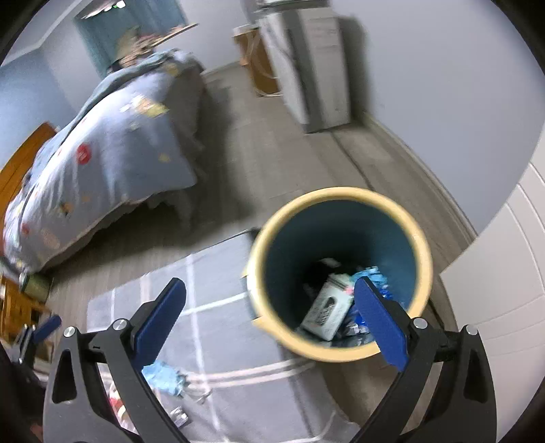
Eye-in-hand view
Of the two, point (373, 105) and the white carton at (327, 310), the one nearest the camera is the white carton at (327, 310).
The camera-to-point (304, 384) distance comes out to 22 cm.
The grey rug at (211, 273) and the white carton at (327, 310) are 23 cm apart.
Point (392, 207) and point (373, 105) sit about 65 cm from each other.
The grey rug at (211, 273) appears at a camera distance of 35 cm.
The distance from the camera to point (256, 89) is 124 cm.
